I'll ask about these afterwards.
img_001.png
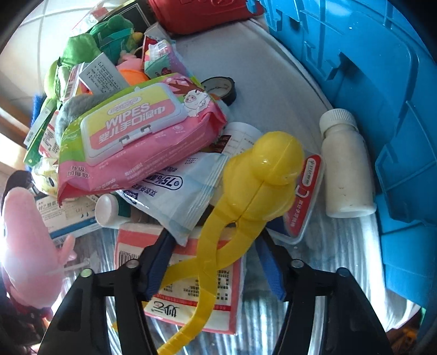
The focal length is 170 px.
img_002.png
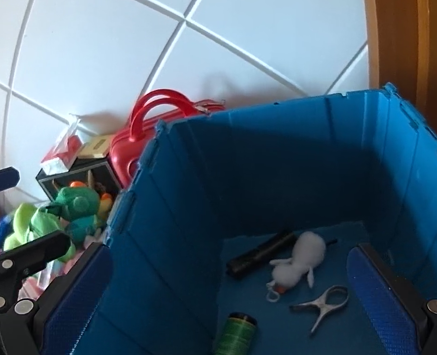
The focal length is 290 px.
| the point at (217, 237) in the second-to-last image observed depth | 10 cm |
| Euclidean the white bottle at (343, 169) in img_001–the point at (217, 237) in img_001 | 11 cm |
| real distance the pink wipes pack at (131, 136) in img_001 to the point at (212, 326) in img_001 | 16 cm |
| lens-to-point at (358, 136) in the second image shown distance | 43 cm |
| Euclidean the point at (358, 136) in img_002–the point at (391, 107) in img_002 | 9 cm |
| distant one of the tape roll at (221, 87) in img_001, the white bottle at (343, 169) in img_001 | the tape roll |
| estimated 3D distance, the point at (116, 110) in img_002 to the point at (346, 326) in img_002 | 74 cm |
